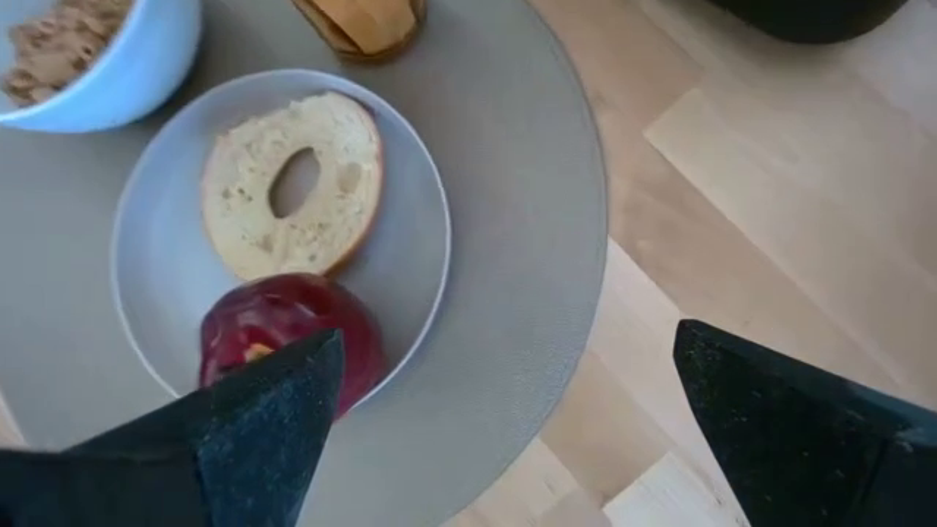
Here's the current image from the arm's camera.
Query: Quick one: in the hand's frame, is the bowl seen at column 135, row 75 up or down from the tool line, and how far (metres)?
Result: Up: 0.061 m
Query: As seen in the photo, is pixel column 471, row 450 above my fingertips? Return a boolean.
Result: False
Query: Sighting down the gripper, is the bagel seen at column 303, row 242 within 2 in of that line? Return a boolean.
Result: False
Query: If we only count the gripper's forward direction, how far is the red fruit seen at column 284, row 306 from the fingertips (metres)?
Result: 0.068 m
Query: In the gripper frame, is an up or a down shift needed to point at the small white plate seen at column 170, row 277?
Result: Down
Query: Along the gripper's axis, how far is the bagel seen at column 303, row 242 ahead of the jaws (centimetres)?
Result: 13.7 cm
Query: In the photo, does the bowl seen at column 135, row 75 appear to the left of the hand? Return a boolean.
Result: True
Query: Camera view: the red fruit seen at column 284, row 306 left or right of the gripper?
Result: Left
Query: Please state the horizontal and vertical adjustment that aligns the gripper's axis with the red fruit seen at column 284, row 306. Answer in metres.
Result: Left: 0.080 m and down: 0.023 m
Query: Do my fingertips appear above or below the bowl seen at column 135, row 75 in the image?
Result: Below
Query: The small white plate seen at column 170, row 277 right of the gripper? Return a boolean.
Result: False
